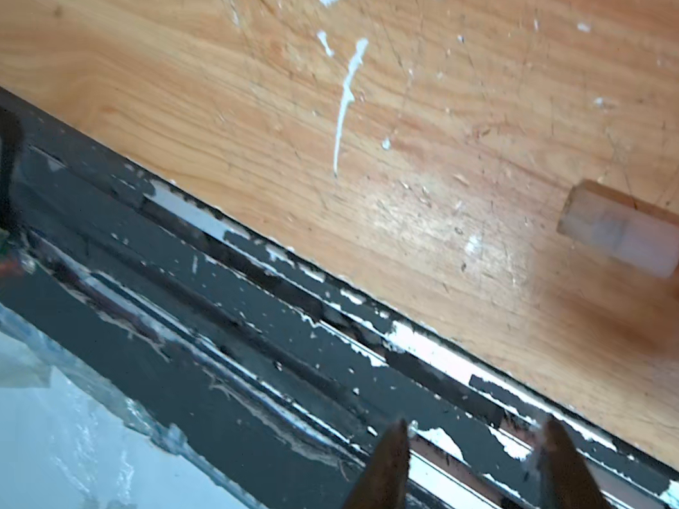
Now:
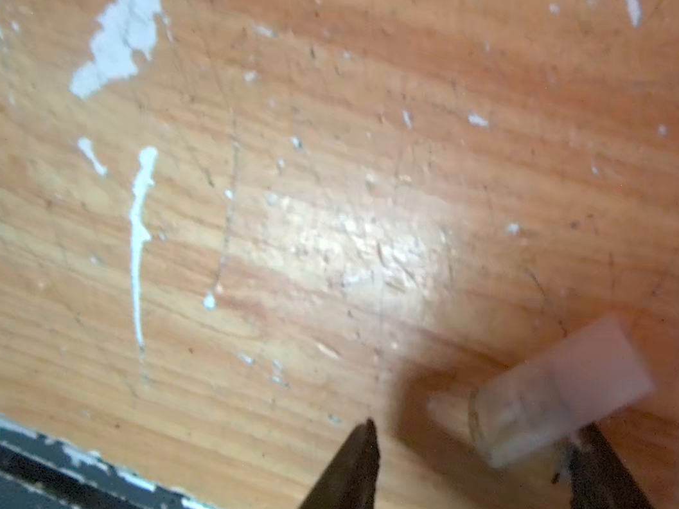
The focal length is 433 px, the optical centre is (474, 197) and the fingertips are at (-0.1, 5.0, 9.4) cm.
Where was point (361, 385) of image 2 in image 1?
[481, 207]
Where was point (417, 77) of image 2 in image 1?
out of view
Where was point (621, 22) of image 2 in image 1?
out of view
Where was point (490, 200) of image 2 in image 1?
[585, 82]
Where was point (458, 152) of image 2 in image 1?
[567, 48]
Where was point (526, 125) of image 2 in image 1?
[615, 32]
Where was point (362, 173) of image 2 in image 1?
[501, 61]
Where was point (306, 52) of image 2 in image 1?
out of view
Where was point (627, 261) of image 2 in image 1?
[674, 127]
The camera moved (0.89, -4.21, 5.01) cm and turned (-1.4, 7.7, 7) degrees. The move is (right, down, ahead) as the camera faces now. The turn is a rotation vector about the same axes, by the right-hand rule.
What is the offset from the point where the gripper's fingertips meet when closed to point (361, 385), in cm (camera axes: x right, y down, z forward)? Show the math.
Same point in image 1: (481, 207)
Lens distortion: small
Without the rotation = (481, 207) rotated by (1.4, -7.7, -7) degrees = (423, 199)
Disparity in y = 199 - 385 = -186 px
Pixels from centre = 199 - 197 = 2 px
Depth = (focal length × move down - pixels from centre × move ahead) / disparity = (433 × (-4.21) - 2 × 5.01) / (-186) = (-1822.93 - 10.02) / (-186) = -1832.95 / (-186) = 9.9 cm
Right of the camera ≈ -2.6 cm
Down from the camera ≈ 4.0 cm
From the fingertips = (right, down, depth) - fingertips = (-2.6, 4.0, 9.9) - (-0.1, 5.0, 9.4) = (-2.5, -1.0, 0.5) cm
Would closing now pinch that exact spot? maybe
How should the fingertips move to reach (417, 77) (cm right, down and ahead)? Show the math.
Same point in image 1: out of view, so can't triangulate
Depth by eye ≈ 9.1 cm
Right of the camera = (x - centre x) × depth / focal length = (417 - 474) × 9.1 / 433 = -1.2 cm
Down from the camera = (y - centre y) × depth / focal length = (77 - 197) × 9.1 / 433 = -2.5 cm
From the fingertips = (right, down, depth) - fingertips = (-1.2, -2.5, 9.1) - (-0.1, 5.0, 9.4) = (-1.1, -7.5, -0.3) cm
Would closing now pinch that exact spot? no
